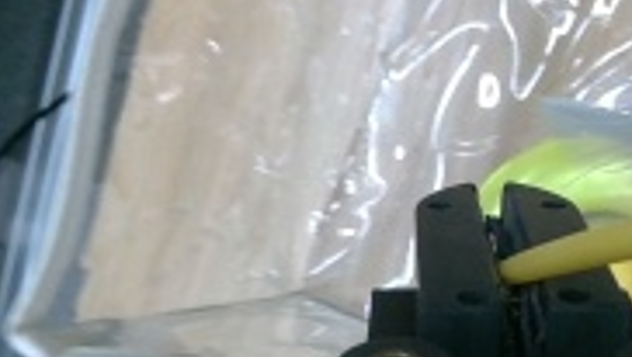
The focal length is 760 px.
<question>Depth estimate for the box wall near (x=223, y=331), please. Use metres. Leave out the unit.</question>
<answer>0.441</answer>
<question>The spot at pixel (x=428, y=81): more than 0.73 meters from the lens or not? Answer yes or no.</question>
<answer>No.</answer>
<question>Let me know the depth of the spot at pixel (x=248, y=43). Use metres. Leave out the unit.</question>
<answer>0.449</answer>
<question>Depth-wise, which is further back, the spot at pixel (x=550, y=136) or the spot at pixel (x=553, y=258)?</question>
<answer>spot at pixel (x=550, y=136)</answer>
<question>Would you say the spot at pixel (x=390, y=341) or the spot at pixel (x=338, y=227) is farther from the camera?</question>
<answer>spot at pixel (x=338, y=227)</answer>
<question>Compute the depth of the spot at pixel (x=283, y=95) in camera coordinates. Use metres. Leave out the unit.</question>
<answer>0.437</answer>
